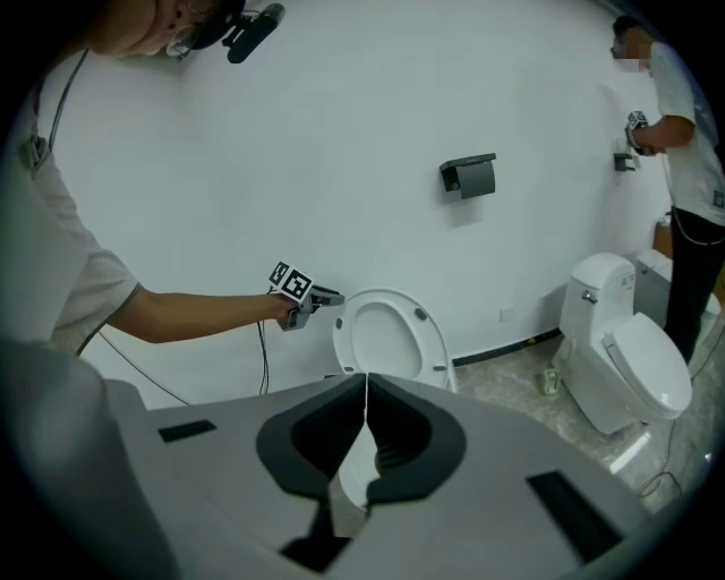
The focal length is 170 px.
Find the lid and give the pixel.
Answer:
[385, 334]

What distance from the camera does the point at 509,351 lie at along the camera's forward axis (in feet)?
2.85

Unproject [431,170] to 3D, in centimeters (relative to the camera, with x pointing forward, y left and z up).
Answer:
(52.9, -23.9, 43.9)

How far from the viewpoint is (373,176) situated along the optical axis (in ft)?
1.87

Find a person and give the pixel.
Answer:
(685, 170)

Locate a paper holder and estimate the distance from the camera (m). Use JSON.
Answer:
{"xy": [471, 175], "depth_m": 0.435}

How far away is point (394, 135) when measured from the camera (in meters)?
0.49

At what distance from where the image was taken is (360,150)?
528 millimetres

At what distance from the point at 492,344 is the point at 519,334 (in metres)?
0.18

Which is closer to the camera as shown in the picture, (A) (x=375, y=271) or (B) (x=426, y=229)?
(B) (x=426, y=229)

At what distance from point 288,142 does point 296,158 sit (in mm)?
81

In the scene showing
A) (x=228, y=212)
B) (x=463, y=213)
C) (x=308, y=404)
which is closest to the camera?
(x=308, y=404)

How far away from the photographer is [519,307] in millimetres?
721

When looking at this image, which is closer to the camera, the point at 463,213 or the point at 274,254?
the point at 463,213

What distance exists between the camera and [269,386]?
773mm

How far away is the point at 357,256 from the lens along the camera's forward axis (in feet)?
2.42

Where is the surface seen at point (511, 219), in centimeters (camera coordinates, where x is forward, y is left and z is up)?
(54.7, -59.9, 29.2)

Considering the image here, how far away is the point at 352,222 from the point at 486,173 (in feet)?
1.70

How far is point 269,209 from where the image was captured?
2.235ft

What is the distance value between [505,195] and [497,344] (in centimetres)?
82.3
